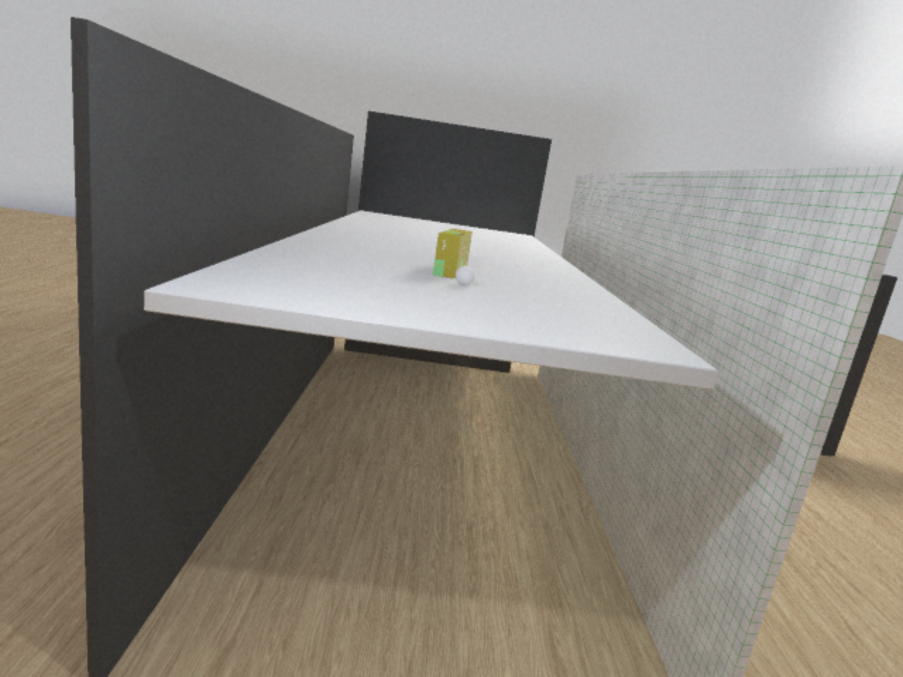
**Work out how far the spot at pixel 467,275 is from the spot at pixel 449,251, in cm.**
10.0

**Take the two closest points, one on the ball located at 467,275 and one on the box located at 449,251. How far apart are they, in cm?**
4.6

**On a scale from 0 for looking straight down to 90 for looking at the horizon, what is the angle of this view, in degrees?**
75

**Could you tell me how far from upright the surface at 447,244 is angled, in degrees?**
0

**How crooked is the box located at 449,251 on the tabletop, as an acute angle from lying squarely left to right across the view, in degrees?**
80

